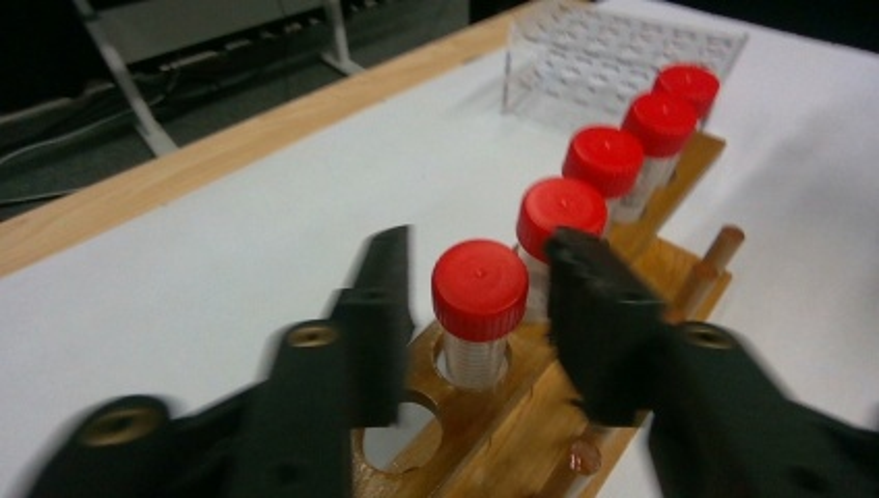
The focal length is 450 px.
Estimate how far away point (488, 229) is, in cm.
29.3
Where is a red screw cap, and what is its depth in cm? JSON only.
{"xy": [562, 202], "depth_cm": 9.4}
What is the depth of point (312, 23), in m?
2.094
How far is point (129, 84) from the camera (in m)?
1.355
